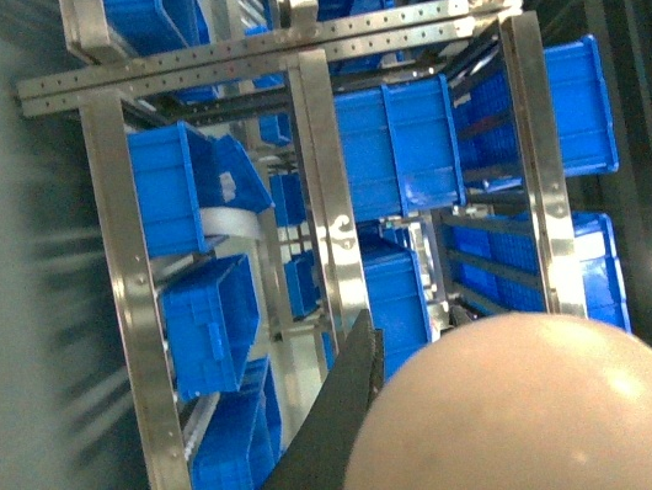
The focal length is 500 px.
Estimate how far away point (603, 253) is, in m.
1.320
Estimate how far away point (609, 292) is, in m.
1.295
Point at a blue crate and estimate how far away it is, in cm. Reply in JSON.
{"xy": [396, 133], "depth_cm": 133.3}
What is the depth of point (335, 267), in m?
1.272
